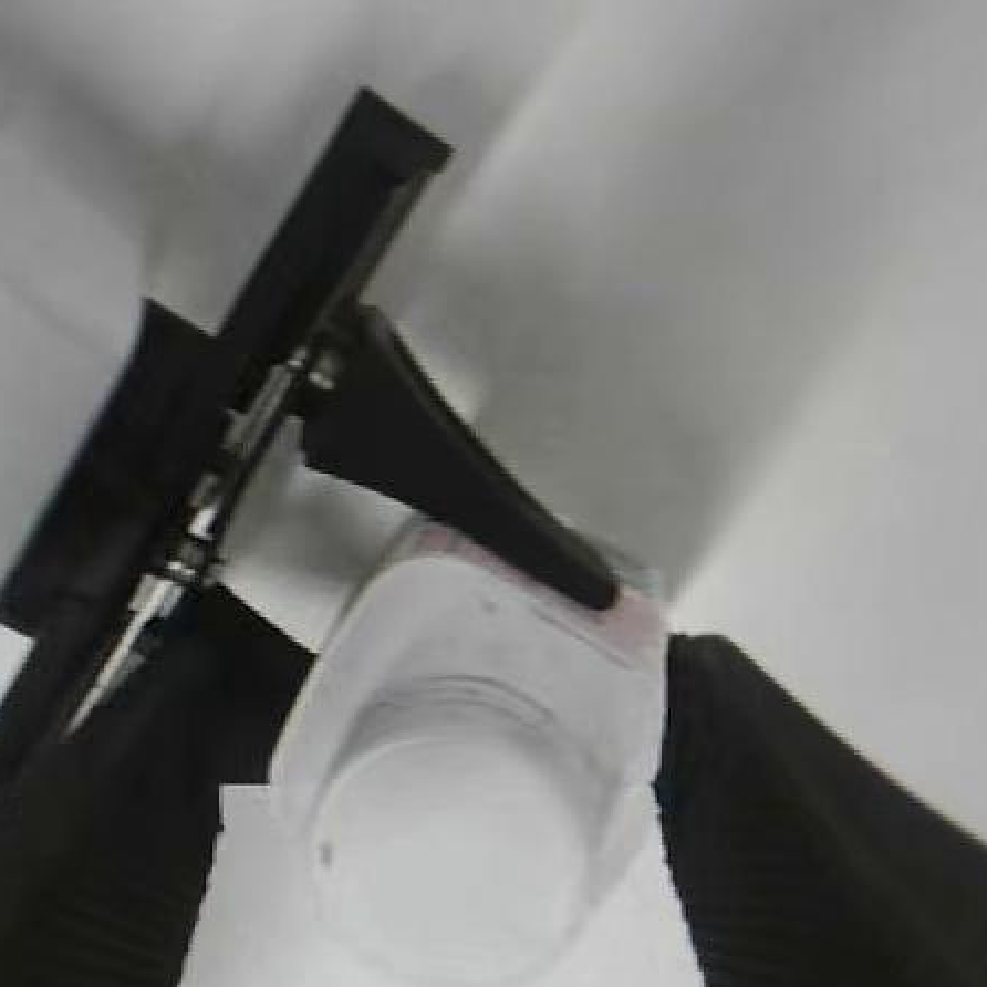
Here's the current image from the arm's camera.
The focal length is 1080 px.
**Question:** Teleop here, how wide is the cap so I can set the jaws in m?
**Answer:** A grasp on the cap requires a jaw opening of about 0.059 meters.

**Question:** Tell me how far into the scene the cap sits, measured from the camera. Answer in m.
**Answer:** Seen from the camera, the cap lies at a depth of 0.143 meters.

